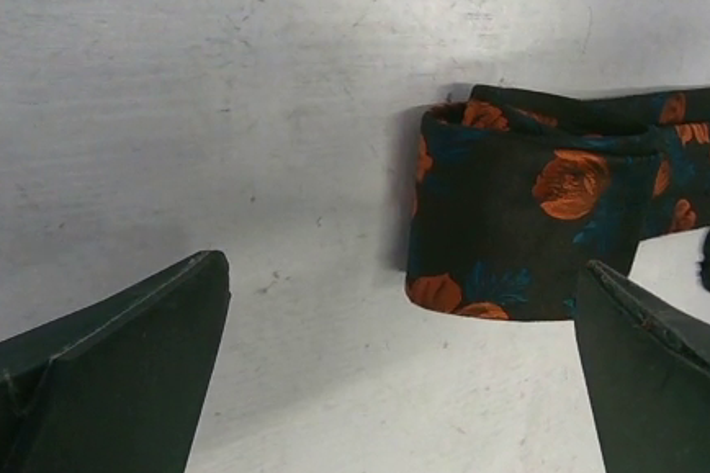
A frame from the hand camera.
<question>Find the distance between the fabric near <539, 185> and the camera.
Options: 0.301 m | 0.183 m</question>
<answer>0.183 m</answer>
<question>left or right of the gripper, the fabric near <539, 185>?
Options: right | left</question>
<answer>right</answer>
